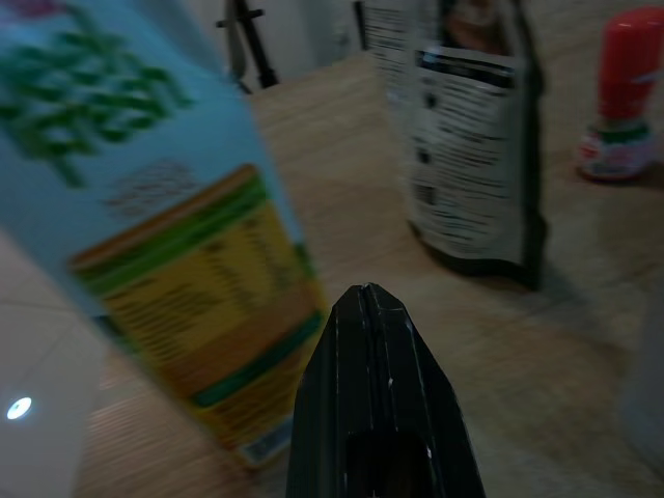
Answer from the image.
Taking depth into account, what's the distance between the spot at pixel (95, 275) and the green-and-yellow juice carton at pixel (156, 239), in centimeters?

I get 1.7 cm.

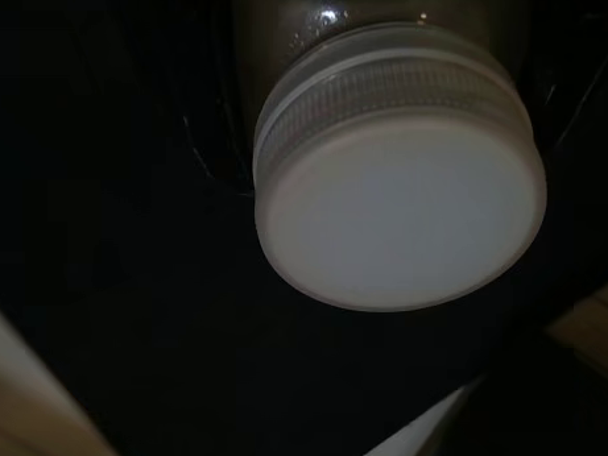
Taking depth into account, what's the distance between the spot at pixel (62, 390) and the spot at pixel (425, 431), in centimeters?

I get 51.0 cm.

